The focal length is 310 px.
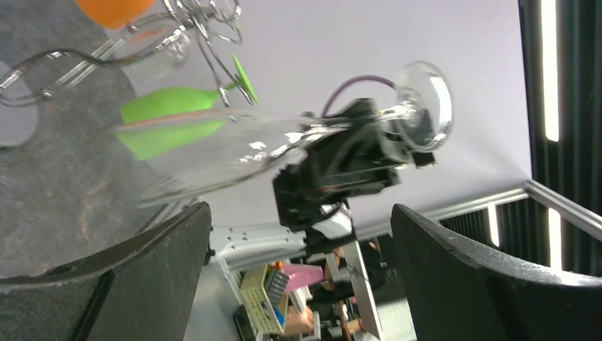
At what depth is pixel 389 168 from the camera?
310mm

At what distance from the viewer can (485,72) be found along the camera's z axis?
2.488 feet

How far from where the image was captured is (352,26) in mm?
726

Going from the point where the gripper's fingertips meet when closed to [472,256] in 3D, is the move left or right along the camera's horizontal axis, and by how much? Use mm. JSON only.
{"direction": "right", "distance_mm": 47}

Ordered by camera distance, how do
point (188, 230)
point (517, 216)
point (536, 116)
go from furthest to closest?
point (517, 216), point (536, 116), point (188, 230)

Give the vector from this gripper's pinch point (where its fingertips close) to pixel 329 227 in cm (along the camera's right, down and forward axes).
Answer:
(4.6, 8.8, 43.4)

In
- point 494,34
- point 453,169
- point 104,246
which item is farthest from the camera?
point 453,169

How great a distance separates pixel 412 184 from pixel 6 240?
835 mm

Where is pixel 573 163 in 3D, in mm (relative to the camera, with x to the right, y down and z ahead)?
(1899, -60, 2155)

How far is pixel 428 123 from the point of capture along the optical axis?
23.1cm

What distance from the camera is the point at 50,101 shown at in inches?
19.79

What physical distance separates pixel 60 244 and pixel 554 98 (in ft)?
9.36

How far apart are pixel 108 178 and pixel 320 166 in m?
0.50

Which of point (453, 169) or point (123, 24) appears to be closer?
point (123, 24)

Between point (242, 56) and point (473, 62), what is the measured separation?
57.1cm

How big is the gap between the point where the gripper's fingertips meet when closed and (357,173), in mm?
145

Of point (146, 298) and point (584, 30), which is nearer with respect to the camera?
point (146, 298)

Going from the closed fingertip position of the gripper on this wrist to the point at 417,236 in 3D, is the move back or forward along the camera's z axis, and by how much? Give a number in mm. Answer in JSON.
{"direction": "back", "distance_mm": 36}

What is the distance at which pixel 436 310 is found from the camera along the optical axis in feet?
0.32

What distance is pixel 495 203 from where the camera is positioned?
85.9 cm

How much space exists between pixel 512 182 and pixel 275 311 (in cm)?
82.0

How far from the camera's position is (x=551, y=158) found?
235.1cm

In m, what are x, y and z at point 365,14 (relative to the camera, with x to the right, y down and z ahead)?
(0.141, -0.369, 0.717)

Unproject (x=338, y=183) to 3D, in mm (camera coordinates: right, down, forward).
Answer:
(30, 11, 277)

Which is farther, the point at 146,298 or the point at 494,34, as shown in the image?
the point at 494,34

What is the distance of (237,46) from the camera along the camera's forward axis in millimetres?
746

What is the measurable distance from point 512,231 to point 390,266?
9.550 ft
